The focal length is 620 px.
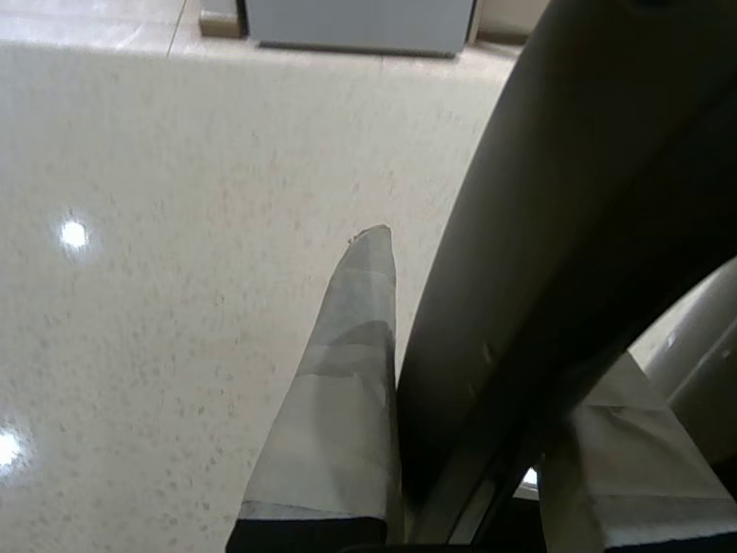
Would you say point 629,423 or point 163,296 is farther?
point 163,296

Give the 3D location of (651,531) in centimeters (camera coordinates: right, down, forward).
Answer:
(3.4, 3.1, 7.2)

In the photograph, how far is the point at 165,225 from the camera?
40.6 cm

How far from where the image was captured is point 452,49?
167.9 centimetres

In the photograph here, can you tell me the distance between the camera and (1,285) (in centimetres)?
37.1

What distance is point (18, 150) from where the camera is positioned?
1.403ft

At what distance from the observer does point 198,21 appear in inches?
67.08

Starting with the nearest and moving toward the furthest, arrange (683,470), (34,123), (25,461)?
(683,470) → (25,461) → (34,123)

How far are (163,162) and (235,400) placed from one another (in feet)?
0.61

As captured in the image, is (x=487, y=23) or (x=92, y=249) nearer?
(x=92, y=249)

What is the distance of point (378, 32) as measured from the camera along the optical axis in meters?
1.65

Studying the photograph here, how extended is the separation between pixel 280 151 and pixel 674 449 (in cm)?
39.9

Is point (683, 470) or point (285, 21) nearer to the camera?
point (683, 470)

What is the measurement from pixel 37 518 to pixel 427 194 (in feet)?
1.00

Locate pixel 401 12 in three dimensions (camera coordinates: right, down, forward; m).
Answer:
(0.088, -0.684, 1.599)

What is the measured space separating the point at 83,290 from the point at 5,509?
0.416 ft

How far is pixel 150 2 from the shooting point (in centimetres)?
191.7

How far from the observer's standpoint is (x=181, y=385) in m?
0.35

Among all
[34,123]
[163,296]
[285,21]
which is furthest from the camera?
[285,21]

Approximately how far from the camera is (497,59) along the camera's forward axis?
5.658 ft

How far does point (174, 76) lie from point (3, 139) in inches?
5.00

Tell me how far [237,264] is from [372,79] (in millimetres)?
202

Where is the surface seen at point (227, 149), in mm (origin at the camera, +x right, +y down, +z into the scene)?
(-100, -91, 446)
